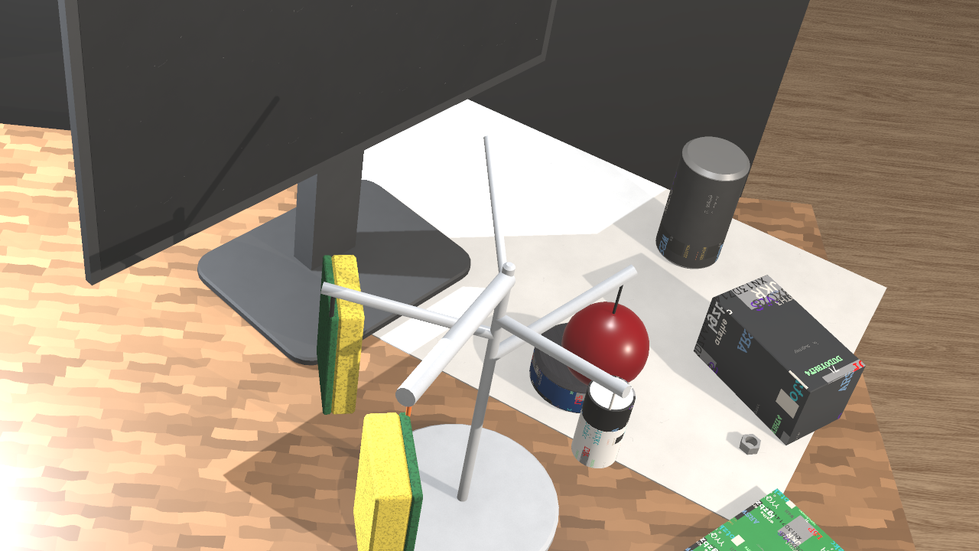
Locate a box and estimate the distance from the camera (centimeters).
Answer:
(778, 359), 112.5 centimeters

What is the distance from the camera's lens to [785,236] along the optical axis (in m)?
1.367

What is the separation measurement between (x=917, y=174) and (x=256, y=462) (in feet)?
6.481

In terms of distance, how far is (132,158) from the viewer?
0.941m

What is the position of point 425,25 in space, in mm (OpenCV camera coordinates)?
(-55, -213, 1113)

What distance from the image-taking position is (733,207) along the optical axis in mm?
1260

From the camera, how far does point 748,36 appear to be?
1.546 meters

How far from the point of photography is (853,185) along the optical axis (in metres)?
2.621

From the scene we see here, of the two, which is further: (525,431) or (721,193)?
(721,193)

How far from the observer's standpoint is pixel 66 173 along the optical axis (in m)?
1.283

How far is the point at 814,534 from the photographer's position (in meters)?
1.069

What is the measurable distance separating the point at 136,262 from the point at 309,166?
0.174m

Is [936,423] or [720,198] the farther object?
[936,423]

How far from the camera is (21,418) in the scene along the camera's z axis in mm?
1058

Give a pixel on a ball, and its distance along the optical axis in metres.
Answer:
(608, 340), 0.961 metres

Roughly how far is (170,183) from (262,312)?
0.694 ft

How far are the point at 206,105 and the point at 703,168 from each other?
1.593 feet

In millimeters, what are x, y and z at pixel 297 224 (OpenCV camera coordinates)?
(-176, -47, 1195)

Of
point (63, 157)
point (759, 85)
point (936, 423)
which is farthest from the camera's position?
point (936, 423)
